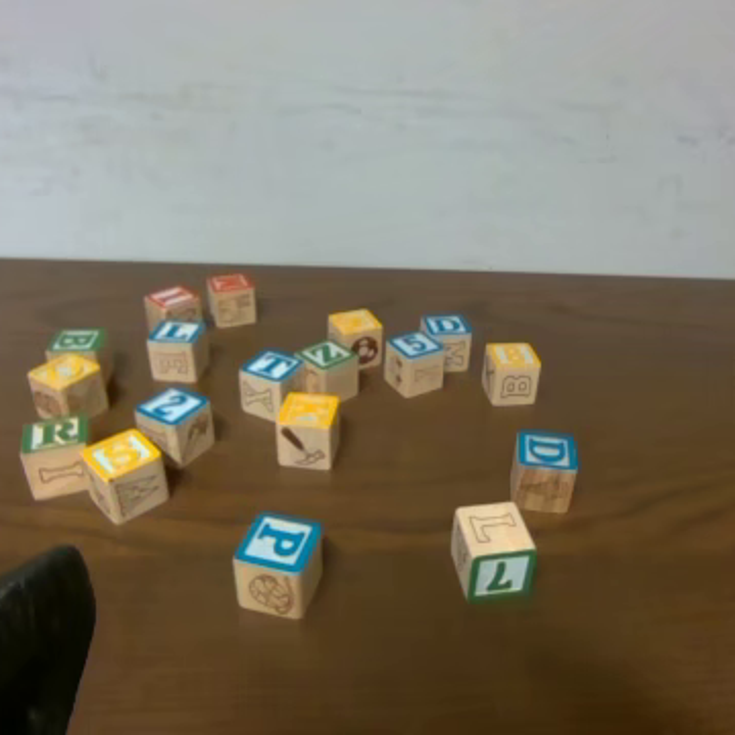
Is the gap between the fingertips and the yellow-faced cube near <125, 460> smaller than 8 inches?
no

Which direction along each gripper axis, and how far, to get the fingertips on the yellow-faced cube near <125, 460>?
5.7 inches left / 4.1 inches down / 7.9 inches forward

